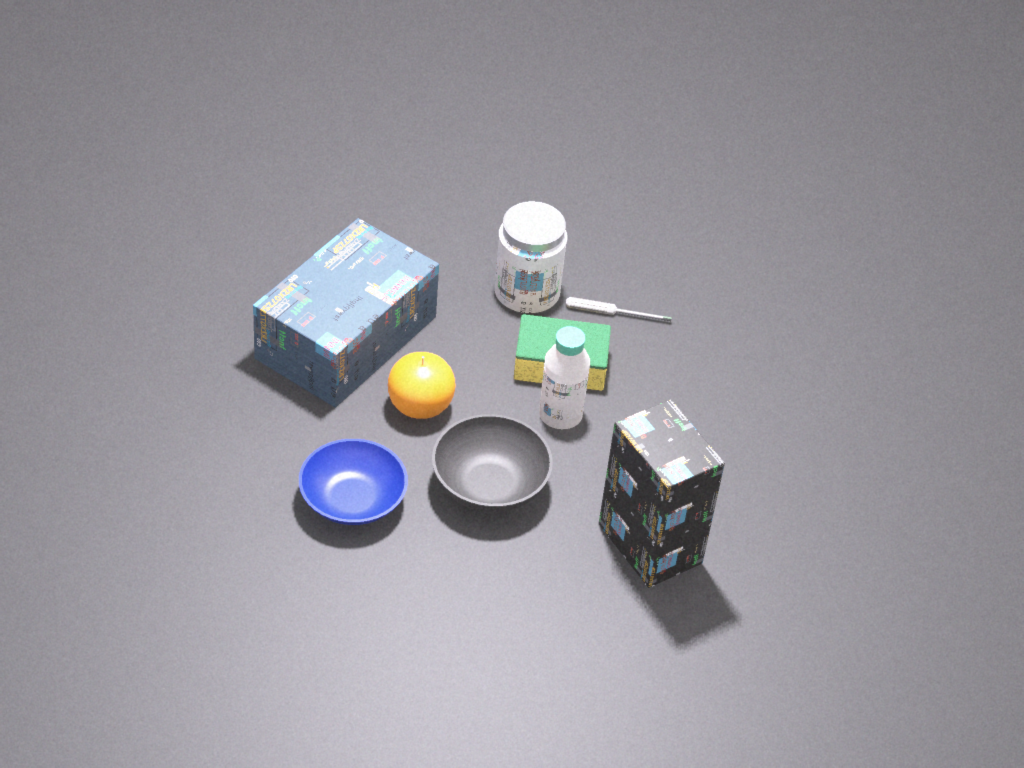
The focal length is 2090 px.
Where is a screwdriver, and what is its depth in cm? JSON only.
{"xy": [606, 308], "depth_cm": 234.2}
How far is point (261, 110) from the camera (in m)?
2.547
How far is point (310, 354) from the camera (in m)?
2.194
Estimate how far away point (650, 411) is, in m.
2.040
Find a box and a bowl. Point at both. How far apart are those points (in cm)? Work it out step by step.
Box: pixel (660, 492), depth: about 199.2 cm
Bowl: pixel (353, 481), depth: about 215.4 cm
Offset across the image: about 30.6 cm
Depth offset = 215.4 - 199.2 = 16.2 cm
Distance = sqrt(offset across the image^2 + depth offset^2) = sqrt(30.6^2 + 16.2^2) = 34.6 cm
